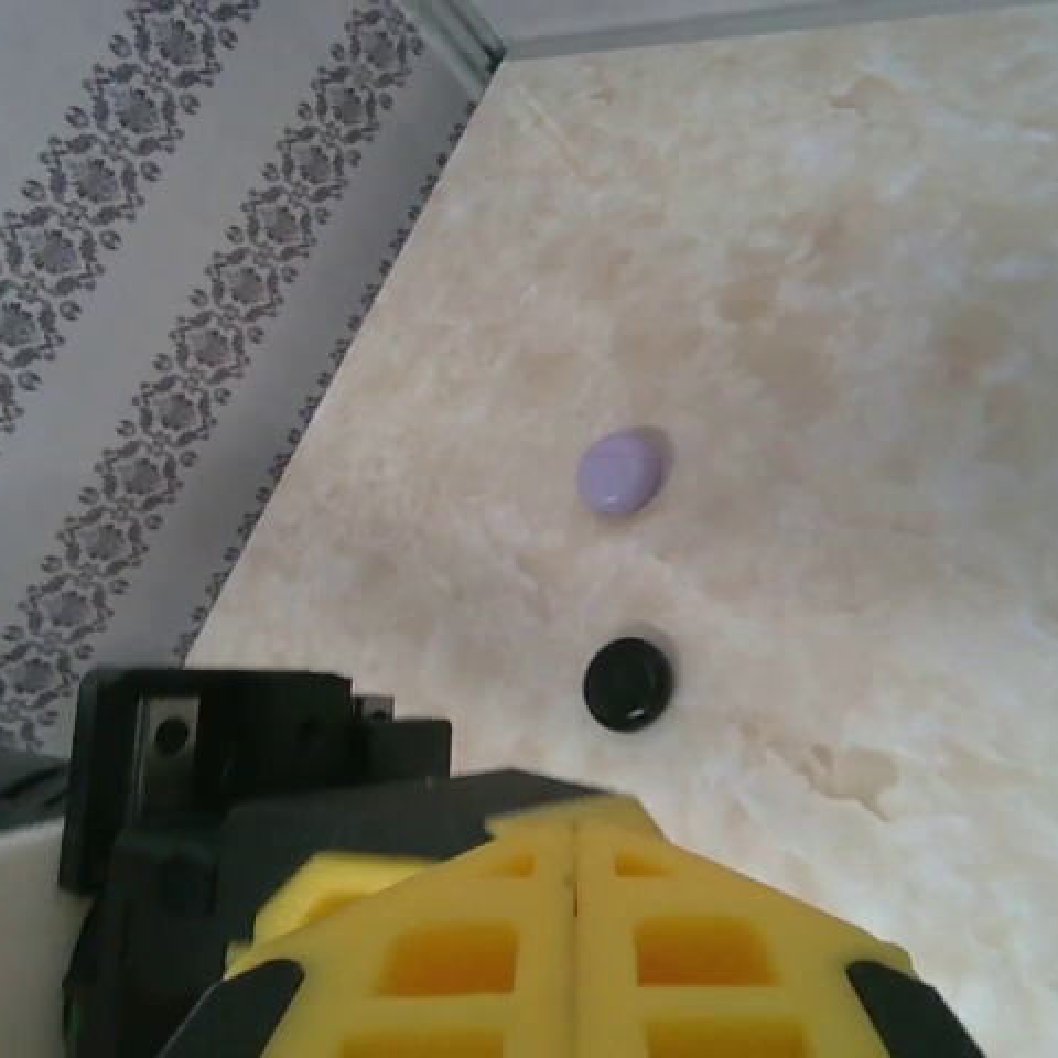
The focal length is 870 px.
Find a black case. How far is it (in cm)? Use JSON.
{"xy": [627, 684], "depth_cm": 44.3}
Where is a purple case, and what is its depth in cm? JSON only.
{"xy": [622, 472], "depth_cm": 49.1}
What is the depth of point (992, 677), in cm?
36.6
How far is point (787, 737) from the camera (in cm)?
40.5
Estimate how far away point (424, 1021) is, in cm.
5.9
